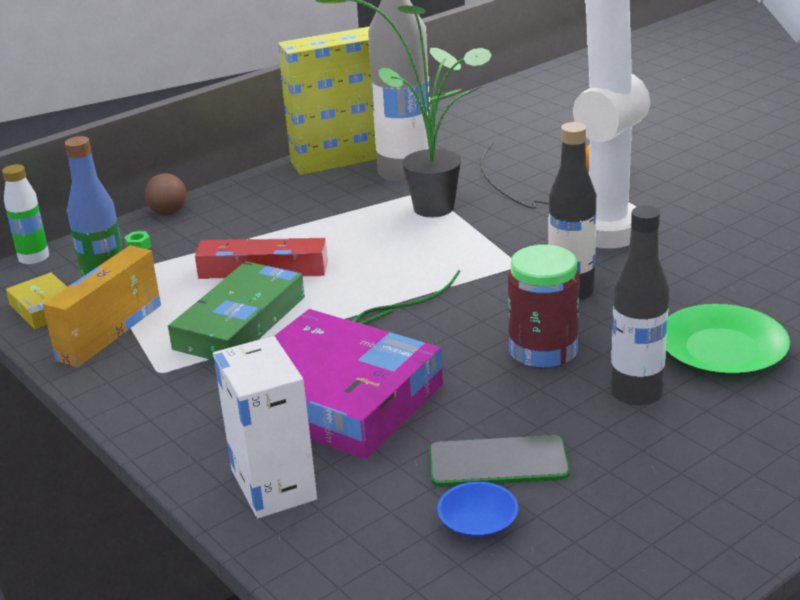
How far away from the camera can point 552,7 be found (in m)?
2.460

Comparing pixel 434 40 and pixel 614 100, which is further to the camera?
pixel 434 40

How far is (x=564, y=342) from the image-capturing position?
147.2 cm

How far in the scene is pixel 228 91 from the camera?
2.054 metres

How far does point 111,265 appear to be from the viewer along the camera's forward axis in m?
1.595

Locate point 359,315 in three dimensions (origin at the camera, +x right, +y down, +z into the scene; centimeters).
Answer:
(-5.2, 2.0, 160.9)

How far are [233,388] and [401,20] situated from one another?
2.666ft

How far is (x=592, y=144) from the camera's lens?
169.0 cm

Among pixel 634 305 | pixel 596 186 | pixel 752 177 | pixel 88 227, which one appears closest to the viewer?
pixel 634 305

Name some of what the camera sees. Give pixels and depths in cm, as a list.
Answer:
- box (102, 305): 156.3 cm
- bowl (477, 509): 127.2 cm

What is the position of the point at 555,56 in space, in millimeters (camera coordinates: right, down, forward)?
(314, -492, 2518)

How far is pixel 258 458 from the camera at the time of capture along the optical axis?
124.9 cm

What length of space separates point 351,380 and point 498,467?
0.197m

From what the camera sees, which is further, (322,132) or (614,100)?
(322,132)

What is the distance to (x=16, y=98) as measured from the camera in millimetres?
4770

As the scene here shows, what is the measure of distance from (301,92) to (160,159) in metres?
0.267

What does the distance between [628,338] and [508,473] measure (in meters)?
0.207

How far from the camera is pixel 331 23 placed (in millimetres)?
5173
